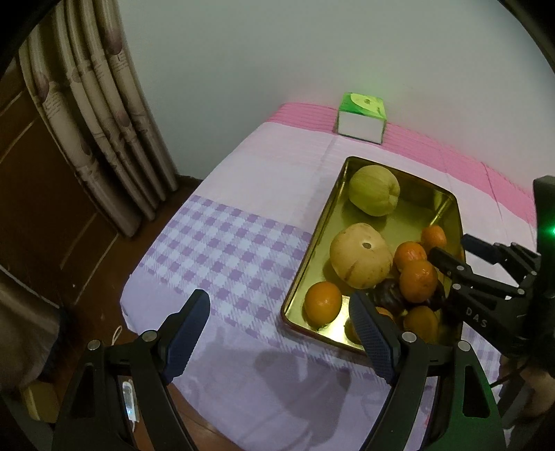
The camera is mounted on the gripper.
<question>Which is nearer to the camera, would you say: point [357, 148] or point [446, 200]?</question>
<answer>point [446, 200]</answer>
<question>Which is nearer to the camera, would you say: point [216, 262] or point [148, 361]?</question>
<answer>point [148, 361]</answer>
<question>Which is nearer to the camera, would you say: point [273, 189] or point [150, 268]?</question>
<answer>point [150, 268]</answer>
